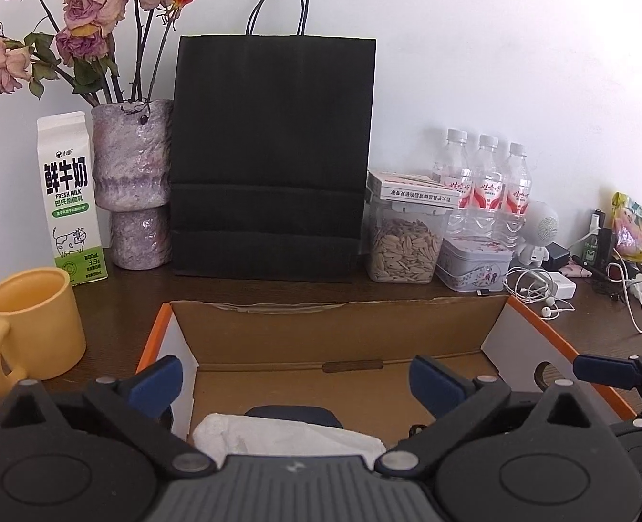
> As seen in the photo, which lies farther from the camera: the spot at (193, 340) or the spot at (98, 152)?
The spot at (98, 152)
> How far away from the viewer does the spot at (368, 102) sit?
403 mm
> Between the spot at (382, 5) and the spot at (101, 34), which is further from where the shot was taken?
The spot at (382, 5)
> Can you tell if the spot at (199, 93) is more than 600 mm away from the camera?
No
> Estimate the distance between the camera and the spot at (473, 63).
492 mm
> What is the true 3D distance from the spot at (101, 34) to the spot at (98, 152)?
165 mm
